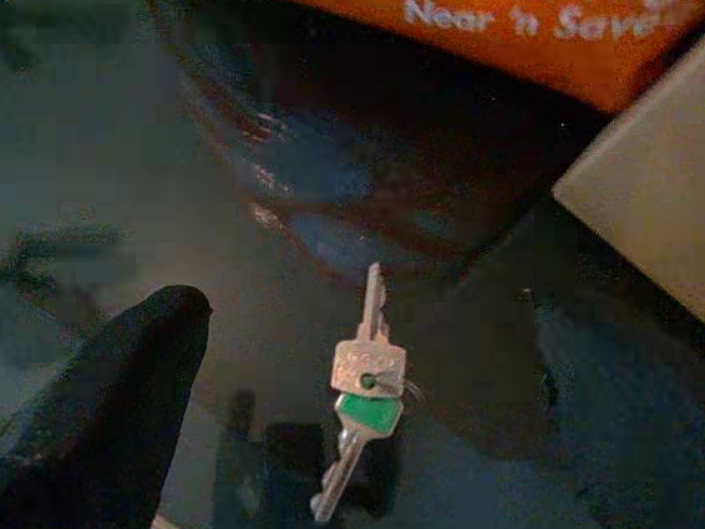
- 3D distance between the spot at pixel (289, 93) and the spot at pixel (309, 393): 140 millimetres
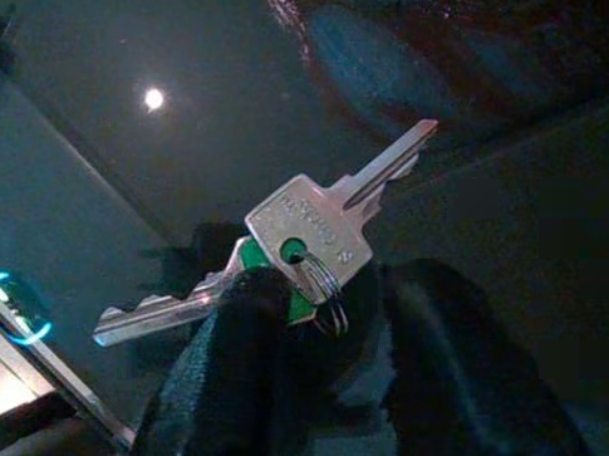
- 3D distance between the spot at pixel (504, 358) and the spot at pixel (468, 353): 5 millimetres
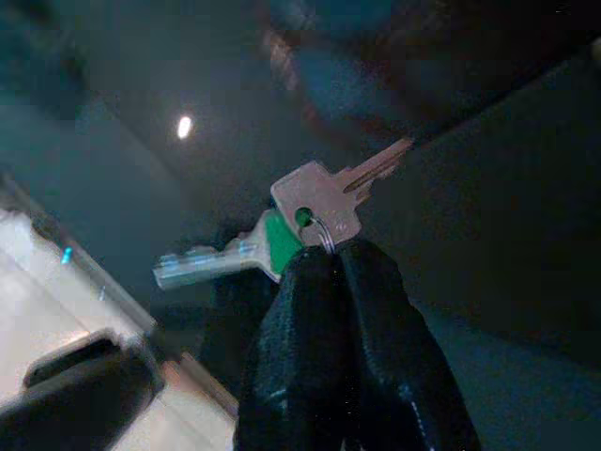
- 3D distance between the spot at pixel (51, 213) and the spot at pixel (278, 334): 106 millimetres
